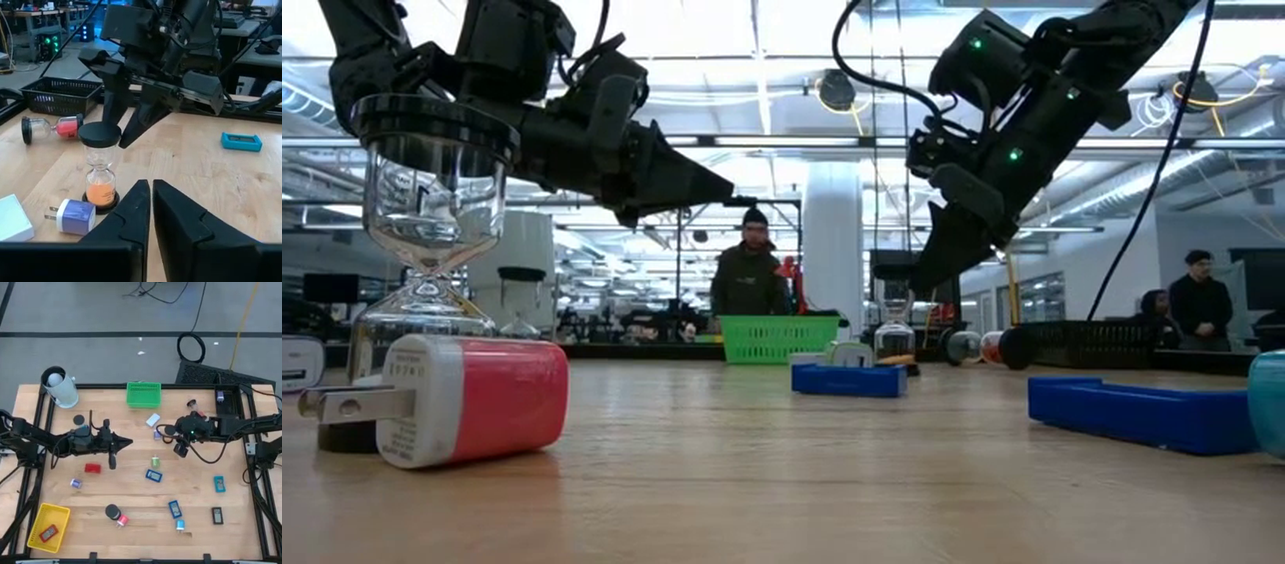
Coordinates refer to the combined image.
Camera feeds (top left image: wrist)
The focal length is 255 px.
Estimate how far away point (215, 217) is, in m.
0.071
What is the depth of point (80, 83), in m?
0.599
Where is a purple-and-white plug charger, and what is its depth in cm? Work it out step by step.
Position in the image: (77, 217)
Edge pixels: (67, 233), (72, 199)
Apparent size = sqrt((72 - 67)**2 + (233 - 199)**2) = 34 px
Real size ~ 3.4 cm
Distance = focal length * real size / apparent size = 255 * 3.4 / 34 = 25.5 cm
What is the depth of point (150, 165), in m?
0.387
